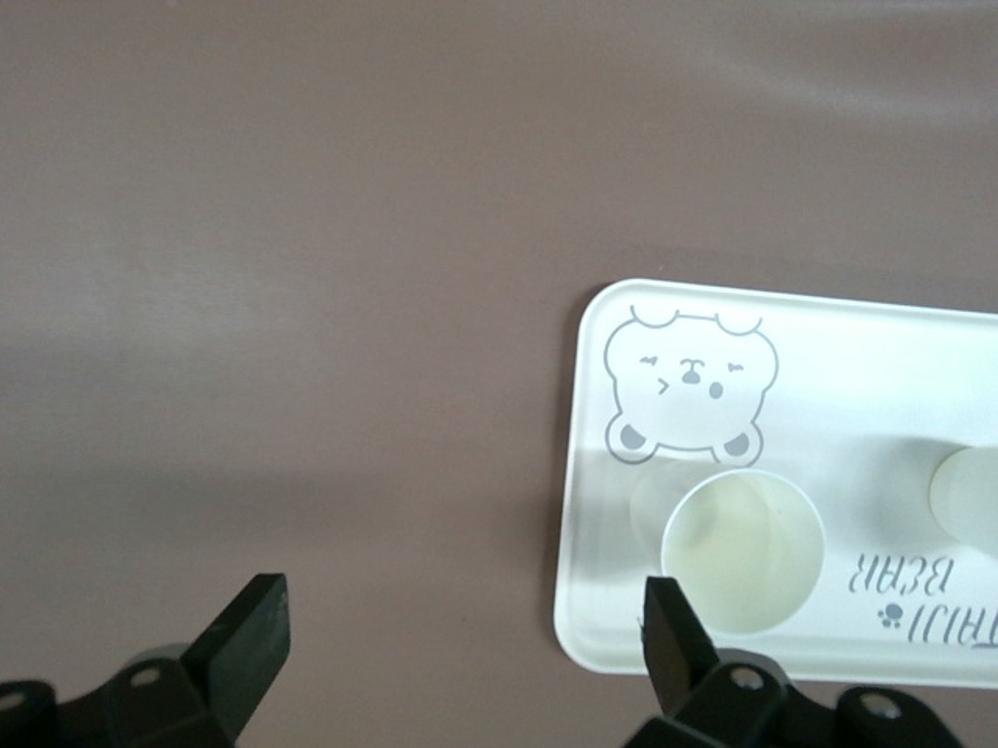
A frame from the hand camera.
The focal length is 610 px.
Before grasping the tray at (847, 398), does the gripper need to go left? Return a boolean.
false
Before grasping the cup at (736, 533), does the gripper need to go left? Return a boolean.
false
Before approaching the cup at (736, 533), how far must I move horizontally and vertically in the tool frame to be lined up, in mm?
right: 144 millimeters and down: 42 millimeters
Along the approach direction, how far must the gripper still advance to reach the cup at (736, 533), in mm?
179 millimeters
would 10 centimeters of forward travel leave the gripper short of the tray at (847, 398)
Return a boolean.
true
